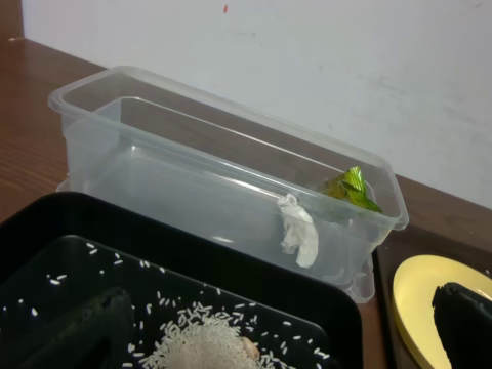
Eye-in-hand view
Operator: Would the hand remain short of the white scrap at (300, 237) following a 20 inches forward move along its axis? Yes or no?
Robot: No
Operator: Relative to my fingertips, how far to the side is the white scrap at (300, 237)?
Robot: Right by 1.7 centimeters
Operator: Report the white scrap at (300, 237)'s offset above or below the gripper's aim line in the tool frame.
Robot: Down by 10.1 centimeters
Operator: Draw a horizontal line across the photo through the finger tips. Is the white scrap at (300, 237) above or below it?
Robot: Above
